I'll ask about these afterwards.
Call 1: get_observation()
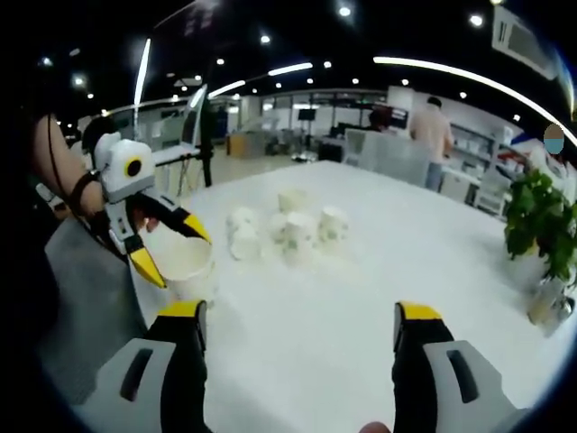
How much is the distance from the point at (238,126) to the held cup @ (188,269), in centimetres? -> Around 590.2 centimetres.
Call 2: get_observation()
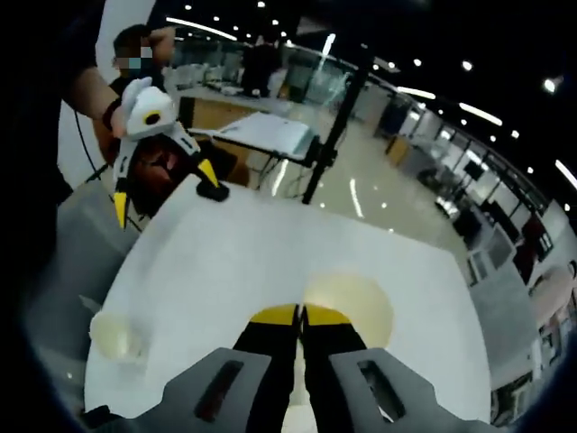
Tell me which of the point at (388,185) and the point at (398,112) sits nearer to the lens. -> Closer: the point at (388,185)
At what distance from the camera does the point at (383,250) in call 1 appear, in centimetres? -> It's 38.9 centimetres away.
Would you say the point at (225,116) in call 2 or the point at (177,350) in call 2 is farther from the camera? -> The point at (225,116) in call 2 is the more distant one.
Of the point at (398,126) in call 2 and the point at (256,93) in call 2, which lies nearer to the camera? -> The point at (256,93) in call 2 is the nearer one.
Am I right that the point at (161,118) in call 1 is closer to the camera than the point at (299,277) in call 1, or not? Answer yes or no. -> No.
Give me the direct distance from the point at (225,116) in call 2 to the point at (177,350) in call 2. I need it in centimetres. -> 189.7 centimetres
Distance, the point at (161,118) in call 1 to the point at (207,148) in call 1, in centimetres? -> It's about 570.5 centimetres.
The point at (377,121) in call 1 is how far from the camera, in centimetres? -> I'd say 248.7 centimetres.
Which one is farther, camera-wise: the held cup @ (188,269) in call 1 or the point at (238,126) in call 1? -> It's the point at (238,126) in call 1.
